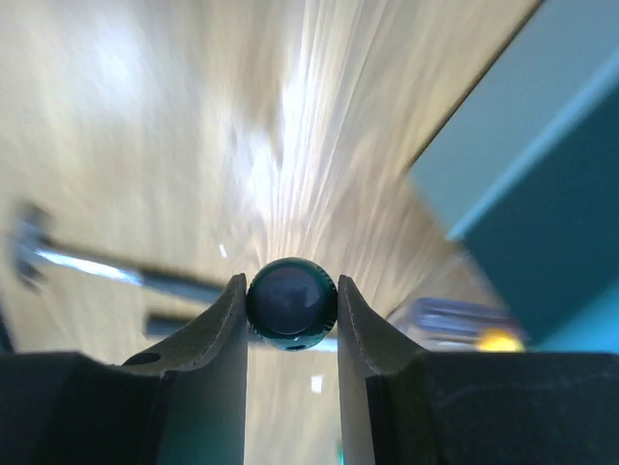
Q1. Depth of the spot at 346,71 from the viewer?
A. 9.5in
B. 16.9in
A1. A

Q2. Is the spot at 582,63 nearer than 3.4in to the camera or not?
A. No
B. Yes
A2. A

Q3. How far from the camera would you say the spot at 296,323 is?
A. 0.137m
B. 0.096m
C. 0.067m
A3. B

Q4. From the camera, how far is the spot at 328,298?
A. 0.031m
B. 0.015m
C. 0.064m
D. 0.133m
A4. D

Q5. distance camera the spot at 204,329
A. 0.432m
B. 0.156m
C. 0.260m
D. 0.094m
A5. D

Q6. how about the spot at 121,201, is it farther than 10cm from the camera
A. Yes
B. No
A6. A

